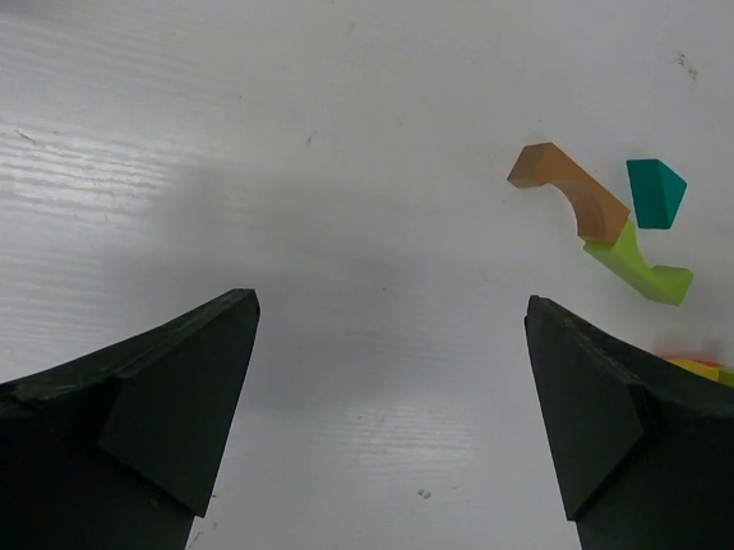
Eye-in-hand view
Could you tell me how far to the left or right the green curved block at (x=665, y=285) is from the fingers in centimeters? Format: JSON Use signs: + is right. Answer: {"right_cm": 17.3}
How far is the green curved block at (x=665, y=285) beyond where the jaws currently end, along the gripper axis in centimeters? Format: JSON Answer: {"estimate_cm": 10.8}
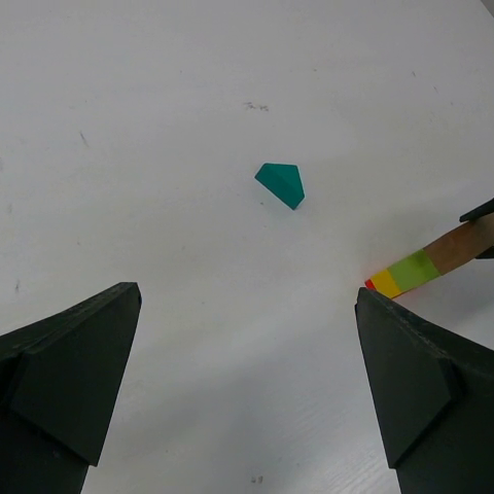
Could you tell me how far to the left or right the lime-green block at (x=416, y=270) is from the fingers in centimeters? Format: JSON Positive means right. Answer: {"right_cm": 12.7}
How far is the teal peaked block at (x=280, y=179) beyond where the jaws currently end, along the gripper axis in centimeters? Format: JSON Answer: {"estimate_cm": 19.8}
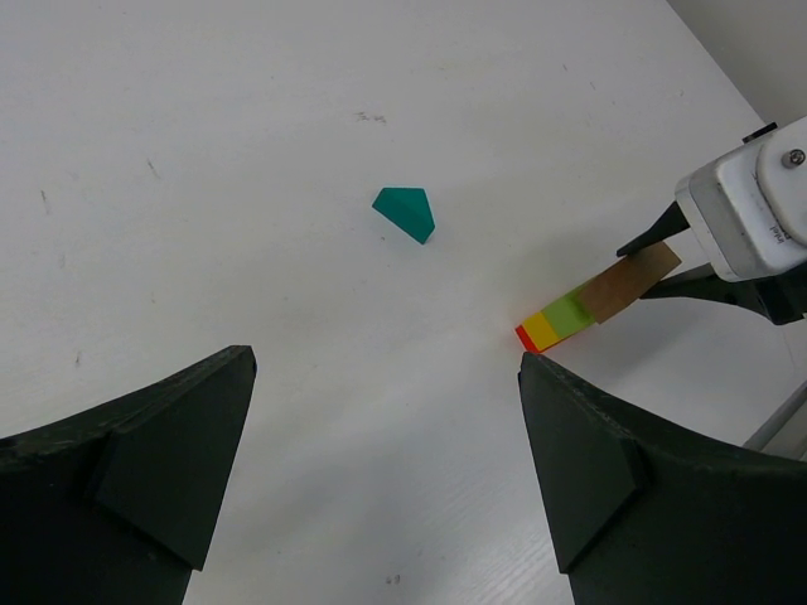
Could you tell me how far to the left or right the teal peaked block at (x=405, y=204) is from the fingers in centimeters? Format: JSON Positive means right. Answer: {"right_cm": 0.6}
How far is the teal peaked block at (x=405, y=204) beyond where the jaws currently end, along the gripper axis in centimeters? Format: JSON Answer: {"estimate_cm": 19.9}
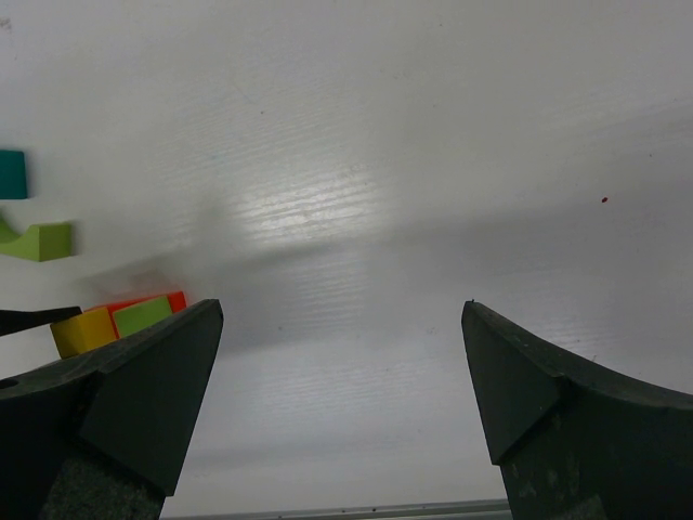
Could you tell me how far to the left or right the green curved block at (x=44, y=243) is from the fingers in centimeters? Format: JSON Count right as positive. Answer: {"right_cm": -21.0}
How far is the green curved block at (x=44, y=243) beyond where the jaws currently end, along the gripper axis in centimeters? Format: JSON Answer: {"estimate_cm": 11.1}
